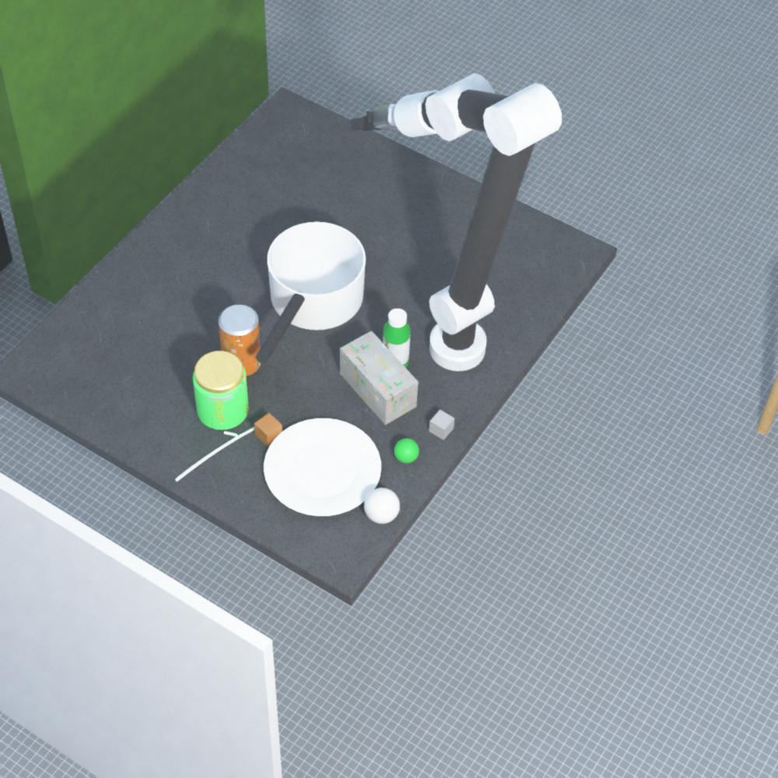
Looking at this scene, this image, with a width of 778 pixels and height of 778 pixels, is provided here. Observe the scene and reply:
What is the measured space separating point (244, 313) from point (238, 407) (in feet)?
0.522

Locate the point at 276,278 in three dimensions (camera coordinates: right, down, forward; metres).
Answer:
(-0.193, -0.189, 2.674)

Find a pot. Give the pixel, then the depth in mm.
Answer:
(313, 279), 2795 mm

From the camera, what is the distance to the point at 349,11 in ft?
14.793

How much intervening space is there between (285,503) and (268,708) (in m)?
0.361

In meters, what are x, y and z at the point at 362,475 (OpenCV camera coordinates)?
(-0.044, 0.142, 2.542)

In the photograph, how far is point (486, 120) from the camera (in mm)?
2182

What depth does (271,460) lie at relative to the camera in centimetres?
255.1

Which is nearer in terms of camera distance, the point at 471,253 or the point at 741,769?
the point at 471,253

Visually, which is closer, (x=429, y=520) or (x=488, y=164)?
(x=488, y=164)

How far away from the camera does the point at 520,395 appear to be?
370.6 cm

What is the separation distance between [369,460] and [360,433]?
54mm

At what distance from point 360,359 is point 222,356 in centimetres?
23.1

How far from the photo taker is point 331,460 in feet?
8.412

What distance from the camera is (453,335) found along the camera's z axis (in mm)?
2639

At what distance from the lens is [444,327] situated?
102.96 inches

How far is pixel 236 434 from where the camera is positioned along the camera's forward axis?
2590mm

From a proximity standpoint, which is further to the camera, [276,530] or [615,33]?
[615,33]

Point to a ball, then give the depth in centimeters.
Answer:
[381,506], 245.8 centimeters
